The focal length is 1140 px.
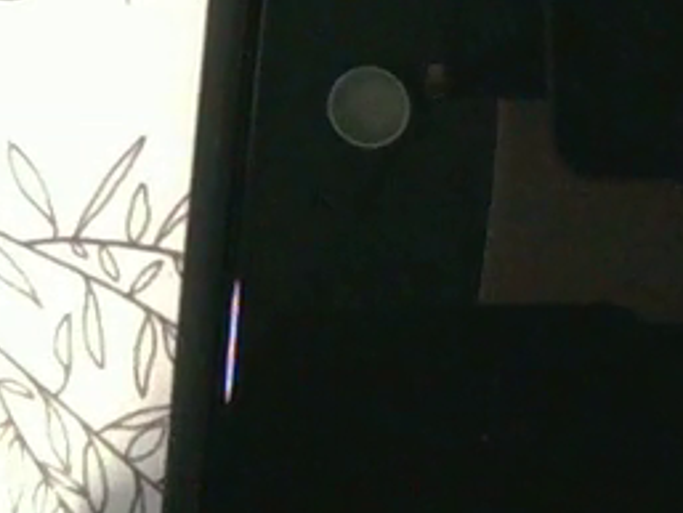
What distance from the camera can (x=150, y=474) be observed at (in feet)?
0.338

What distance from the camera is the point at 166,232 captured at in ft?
0.324

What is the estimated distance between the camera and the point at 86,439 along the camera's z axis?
4.09 inches

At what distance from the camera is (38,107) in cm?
9.9

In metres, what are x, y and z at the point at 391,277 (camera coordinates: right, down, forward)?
(0.004, 0.002, 0.092)

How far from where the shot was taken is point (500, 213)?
0.089m

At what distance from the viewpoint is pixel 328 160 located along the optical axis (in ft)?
0.303

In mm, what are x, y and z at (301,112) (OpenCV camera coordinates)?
(-3, -11, 93)

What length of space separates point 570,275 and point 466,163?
0.012 meters

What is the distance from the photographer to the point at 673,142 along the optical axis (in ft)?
0.275

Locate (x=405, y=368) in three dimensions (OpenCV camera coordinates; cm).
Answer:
(0.5, 0.9, 9.3)

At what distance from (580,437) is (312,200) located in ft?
0.093

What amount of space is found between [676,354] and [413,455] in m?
0.023

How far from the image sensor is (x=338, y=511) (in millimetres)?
97

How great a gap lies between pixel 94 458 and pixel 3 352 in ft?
0.038

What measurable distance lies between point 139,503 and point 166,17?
0.041 metres

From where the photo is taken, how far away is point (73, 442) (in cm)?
10.4
